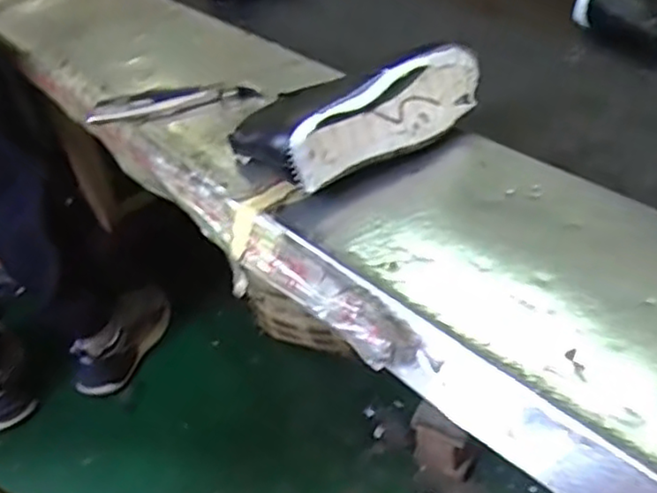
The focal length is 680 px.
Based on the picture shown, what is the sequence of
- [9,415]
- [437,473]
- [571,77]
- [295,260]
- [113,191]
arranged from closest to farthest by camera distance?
[295,260] → [571,77] → [437,473] → [9,415] → [113,191]

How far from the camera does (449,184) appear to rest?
63.6 cm

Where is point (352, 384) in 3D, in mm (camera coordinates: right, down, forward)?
(46, 263, 1303)

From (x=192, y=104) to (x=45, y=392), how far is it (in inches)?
32.23

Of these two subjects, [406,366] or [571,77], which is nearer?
[406,366]

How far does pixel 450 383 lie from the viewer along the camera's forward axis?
1.588ft

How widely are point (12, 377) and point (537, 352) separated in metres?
1.139

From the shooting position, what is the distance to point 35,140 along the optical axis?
1251mm

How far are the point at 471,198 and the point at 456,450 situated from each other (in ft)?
2.153

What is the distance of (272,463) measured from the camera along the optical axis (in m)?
1.206

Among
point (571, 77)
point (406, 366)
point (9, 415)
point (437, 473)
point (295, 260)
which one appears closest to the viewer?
point (406, 366)

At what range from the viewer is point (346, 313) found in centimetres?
55.2

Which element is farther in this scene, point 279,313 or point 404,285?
point 279,313

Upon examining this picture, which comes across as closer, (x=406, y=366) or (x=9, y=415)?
(x=406, y=366)

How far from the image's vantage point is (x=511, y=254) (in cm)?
55.9

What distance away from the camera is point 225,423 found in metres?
1.278

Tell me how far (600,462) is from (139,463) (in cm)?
98.9

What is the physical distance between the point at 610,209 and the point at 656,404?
19.6 cm

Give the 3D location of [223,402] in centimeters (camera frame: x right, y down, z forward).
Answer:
(-20.1, 30.0, 131.5)

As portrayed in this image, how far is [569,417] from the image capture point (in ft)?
1.427

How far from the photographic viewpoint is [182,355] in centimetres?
140.3

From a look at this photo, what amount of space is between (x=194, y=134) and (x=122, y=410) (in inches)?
29.95

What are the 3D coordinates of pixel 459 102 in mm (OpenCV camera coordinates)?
(128, -140, 668)
